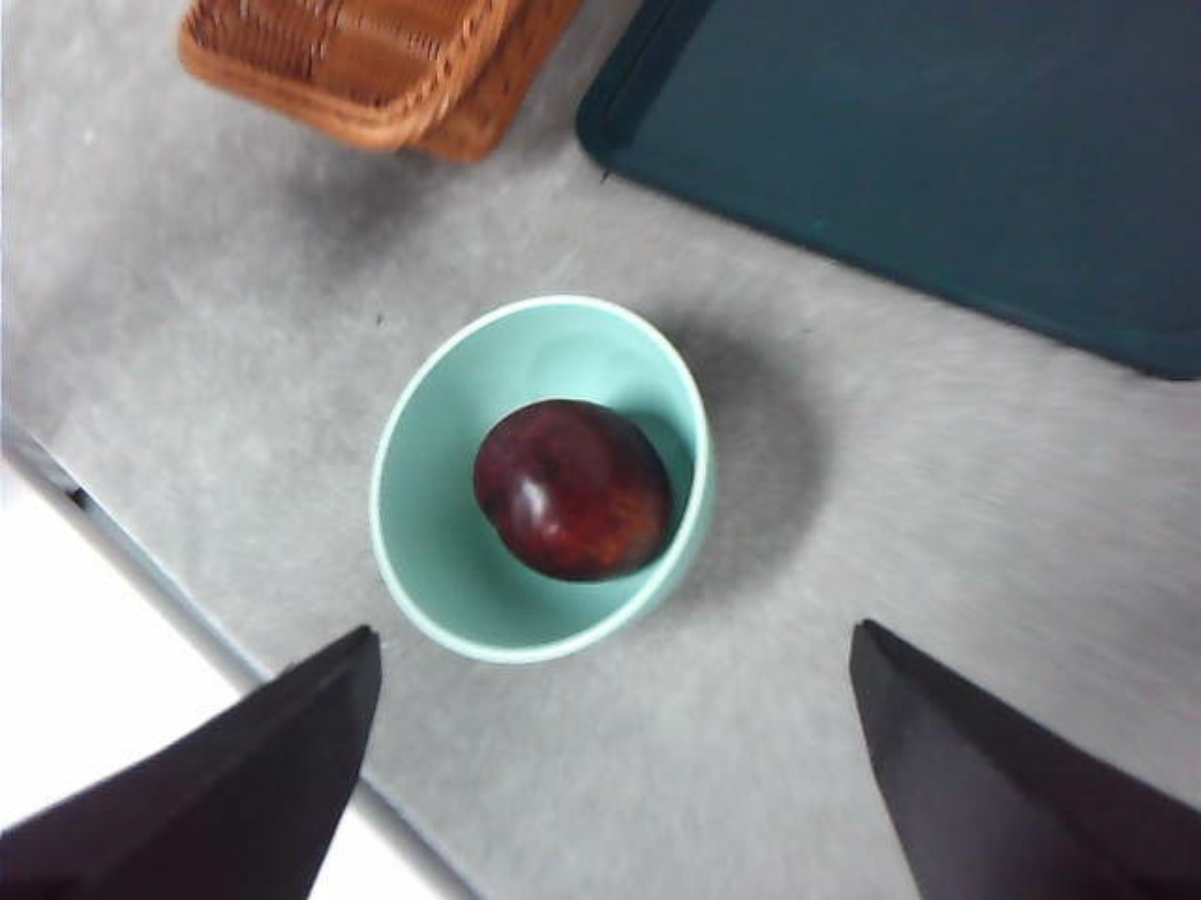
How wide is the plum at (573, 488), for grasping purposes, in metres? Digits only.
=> 0.058
